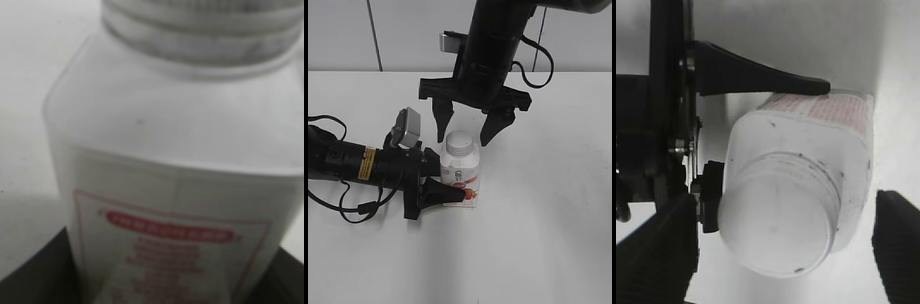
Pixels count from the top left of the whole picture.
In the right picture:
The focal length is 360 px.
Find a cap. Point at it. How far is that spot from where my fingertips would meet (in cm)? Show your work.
Where the fingertips would meet: pixel (786, 218), depth: about 12.1 cm
Cap: pixel (777, 226), depth: about 10.6 cm
Forward = object depth - fingertip depth = 10.6 - 12.1 = -1.5 cm
Right of the fingertips: about -0.2 cm
Down from the fingertips: about -0.1 cm
Straight-line distance = sqrt(forward^2 + right^2 + down^2) = sqrt((-1.5)^2 + (-0.2)^2 + (-0.1)^2) = 1.5 cm
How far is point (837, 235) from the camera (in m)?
0.128
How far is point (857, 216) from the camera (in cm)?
13.0
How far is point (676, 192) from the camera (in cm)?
17.6
